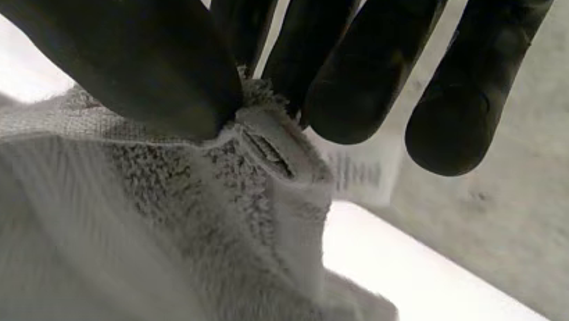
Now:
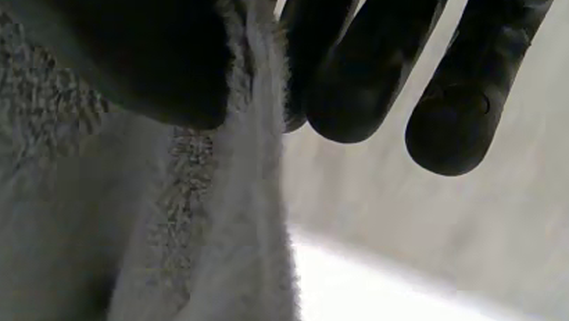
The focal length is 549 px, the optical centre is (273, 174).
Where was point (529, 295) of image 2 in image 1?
[537, 280]
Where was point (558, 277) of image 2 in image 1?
out of view
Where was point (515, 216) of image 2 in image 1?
[539, 192]
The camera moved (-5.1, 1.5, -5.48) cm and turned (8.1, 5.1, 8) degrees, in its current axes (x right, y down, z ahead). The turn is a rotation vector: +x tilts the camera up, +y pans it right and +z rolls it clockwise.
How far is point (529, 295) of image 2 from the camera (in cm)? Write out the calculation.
Same point in image 1: (537, 280)
Lens distortion: small
Corrected for the turn = (537, 280) rotated by (-8.1, -5.1, -8) degrees = (504, 322)
Shift in y = 322 - 295 = 27 px
Pixels from centre = 322 - 174 = 148 px
Depth = (focal length * move down - pixels from centre * move ahead) / shift = (549 * 1.5 - 148 * (-5.48)) / 27 = (823.5 - (-811.04)) / 27 = 1634.54 / 27 = 60.5 cm
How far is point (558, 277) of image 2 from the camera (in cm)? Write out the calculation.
Same point in image 1: out of view, so can't triangulate
Estimated depth ≈ 59.7 cm
